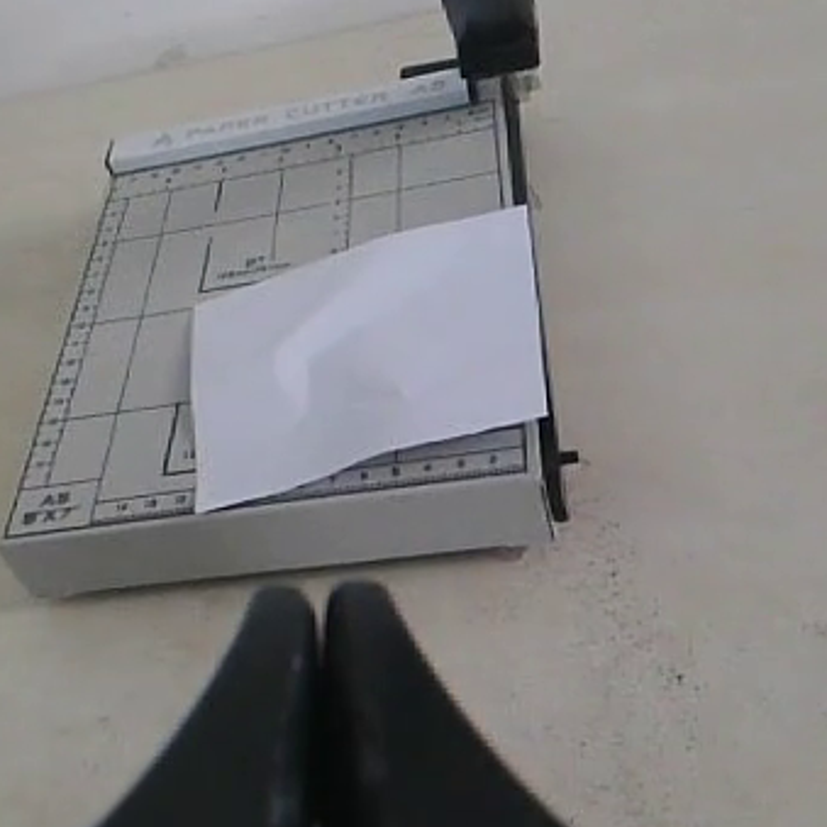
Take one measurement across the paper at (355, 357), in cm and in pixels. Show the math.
Actual span: about 12.0 cm
Endpoints: (194, 405), (535, 305)
Span in the image = sqrt((535 - 194)^2 + (405 - 305)^2) = 355 px
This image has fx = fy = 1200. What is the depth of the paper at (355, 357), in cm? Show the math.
Depth = focal length * actual span / span in the image = 1200 * 12.0 / 355 = 40.6 cm
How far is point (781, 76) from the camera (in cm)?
52.2
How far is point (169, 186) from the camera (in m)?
0.518
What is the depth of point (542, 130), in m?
0.541
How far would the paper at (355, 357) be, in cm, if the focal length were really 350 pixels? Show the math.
Depth = focal length * actual span / span in the image = 350 * 12.0 / 355 = 11.8 cm
